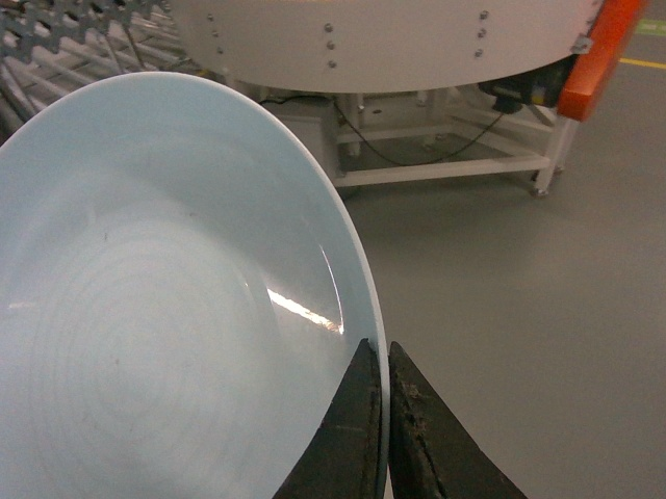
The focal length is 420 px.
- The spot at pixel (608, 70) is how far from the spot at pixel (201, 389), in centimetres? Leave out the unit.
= 146.4
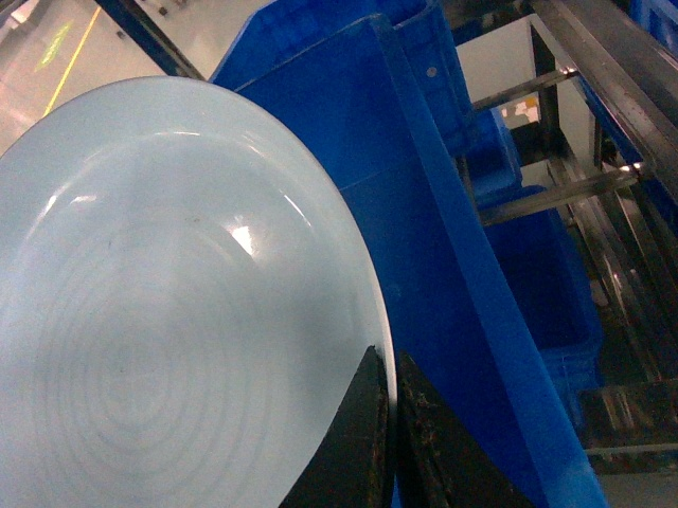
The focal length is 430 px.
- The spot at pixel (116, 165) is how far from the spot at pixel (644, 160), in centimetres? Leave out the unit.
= 47.3
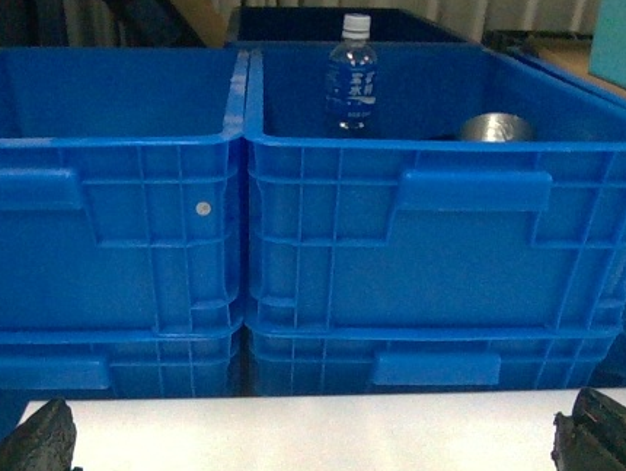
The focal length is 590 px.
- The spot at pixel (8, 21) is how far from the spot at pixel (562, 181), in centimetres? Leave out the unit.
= 86.7
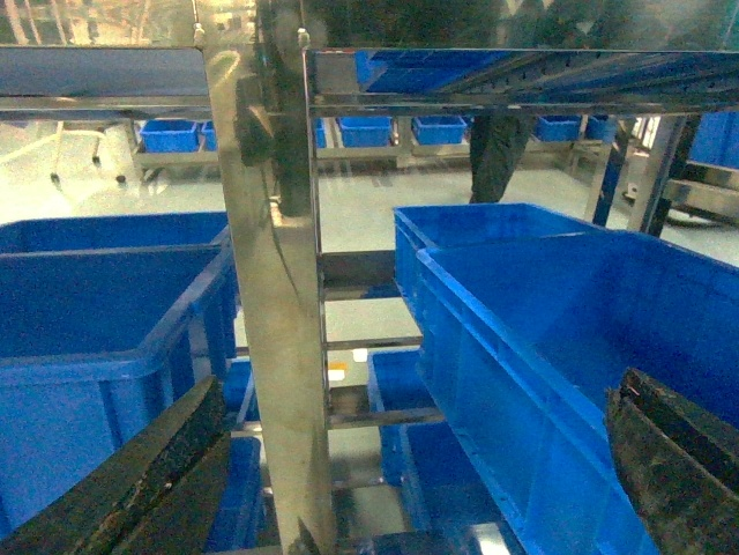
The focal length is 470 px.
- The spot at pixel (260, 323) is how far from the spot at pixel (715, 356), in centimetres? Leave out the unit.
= 57.1
